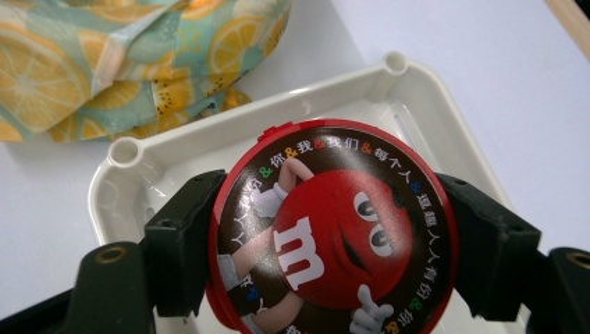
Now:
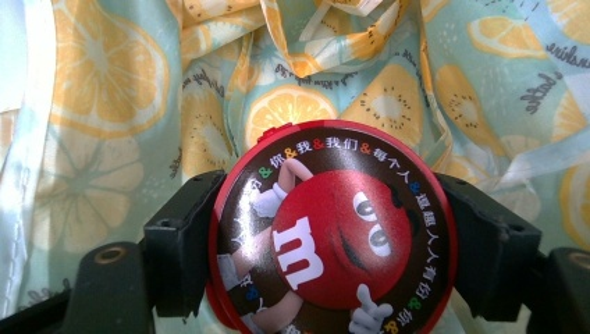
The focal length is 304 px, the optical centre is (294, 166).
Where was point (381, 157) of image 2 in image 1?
moved
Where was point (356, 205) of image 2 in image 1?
moved
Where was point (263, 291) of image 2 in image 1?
moved
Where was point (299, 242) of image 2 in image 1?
moved
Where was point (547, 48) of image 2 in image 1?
out of view
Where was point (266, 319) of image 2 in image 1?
moved
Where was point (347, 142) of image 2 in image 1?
moved
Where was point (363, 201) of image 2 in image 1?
moved
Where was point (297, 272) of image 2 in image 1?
moved
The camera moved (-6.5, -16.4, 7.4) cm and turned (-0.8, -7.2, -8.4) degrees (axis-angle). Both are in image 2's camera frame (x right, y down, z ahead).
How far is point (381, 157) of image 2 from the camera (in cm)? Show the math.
Match in image 1: it moved, so can't triangulate
Depth ≈ 7.6 cm
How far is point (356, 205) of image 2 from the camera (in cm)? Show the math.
Match in image 1: it moved, so can't triangulate
Depth ≈ 7.4 cm
